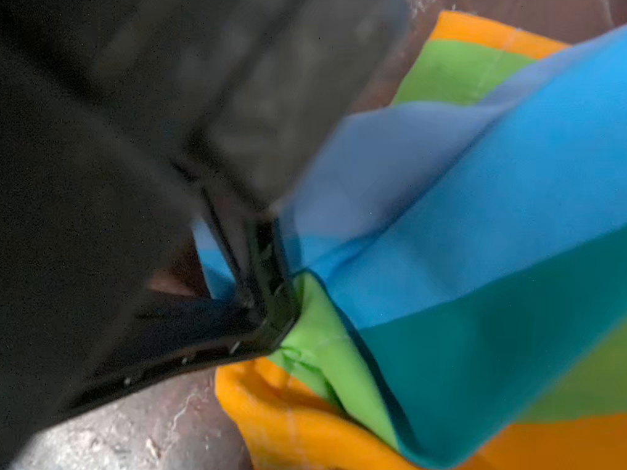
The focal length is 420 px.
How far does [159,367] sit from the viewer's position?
0.079 meters

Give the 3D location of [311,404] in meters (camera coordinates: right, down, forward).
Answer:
(-0.001, 0.041, 0.107)

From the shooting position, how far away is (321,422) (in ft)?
0.336

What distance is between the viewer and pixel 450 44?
0.410 feet

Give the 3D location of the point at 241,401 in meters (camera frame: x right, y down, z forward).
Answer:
(-0.019, 0.040, 0.104)

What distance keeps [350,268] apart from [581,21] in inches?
4.47

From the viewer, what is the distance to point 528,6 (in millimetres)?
149

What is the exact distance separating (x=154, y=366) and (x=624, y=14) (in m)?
0.175

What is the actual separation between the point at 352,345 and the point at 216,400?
0.136 feet

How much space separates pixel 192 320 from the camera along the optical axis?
91 millimetres

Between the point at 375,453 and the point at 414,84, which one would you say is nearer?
the point at 375,453

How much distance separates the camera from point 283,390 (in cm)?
10.8

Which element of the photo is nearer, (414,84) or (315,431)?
(315,431)

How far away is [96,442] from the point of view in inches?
4.23

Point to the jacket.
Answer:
(520, 266)

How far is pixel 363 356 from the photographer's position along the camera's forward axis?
10.6cm
